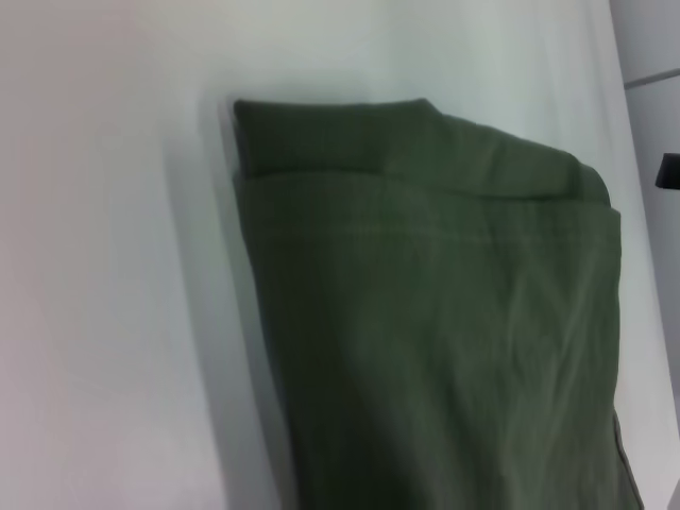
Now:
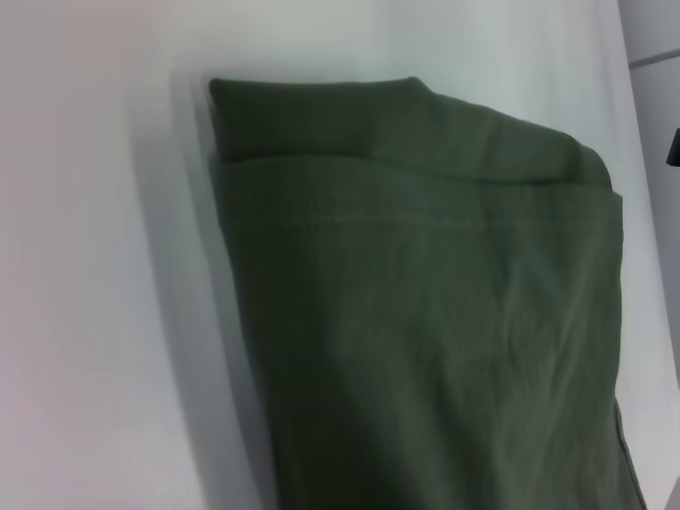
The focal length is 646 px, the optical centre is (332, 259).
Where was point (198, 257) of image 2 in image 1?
[222, 267]
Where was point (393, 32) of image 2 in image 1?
[403, 54]
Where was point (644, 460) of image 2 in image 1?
[643, 472]
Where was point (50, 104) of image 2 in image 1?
[89, 122]
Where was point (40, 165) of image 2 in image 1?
[81, 179]
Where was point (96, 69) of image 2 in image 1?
[131, 90]
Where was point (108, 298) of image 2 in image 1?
[141, 304]
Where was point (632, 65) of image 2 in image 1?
[628, 85]
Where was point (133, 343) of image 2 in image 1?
[163, 348]
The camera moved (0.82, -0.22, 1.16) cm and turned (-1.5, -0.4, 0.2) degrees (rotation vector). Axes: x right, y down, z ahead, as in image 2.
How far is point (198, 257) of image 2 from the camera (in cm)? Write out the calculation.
Match in image 1: (222, 267)
Lens distortion: small
Corrected for the turn = (222, 267) rotated by (1.5, 0.4, -0.2) degrees = (227, 250)
Parallax in x = 227 - 198 = 29 px
Pixels from centre = 227 - 332 = -105 px
Depth = (focal length * move right - pixels from centre * move ahead) / parallax = (646 * 0.82 - (-105) * 1.16) / 29 = (529.72 - (-121.8)) / 29 = 651.52 / 29 = 22.5 cm
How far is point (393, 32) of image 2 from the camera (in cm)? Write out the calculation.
Match in image 1: (403, 54)
Lens distortion: small
Corrected for the turn = (403, 54) rotated by (1.5, 0.4, -0.2) degrees = (407, 35)
Parallax in x = 407 - 393 = 14 px
Pixels from centre = 407 - 332 = 75 px
Depth = (focal length * move right - pixels from centre * move ahead) / parallax = (646 * 0.82 - 75 * 1.16) / 14 = (529.72 - 87) / 14 = 442.72 / 14 = 31.6 cm
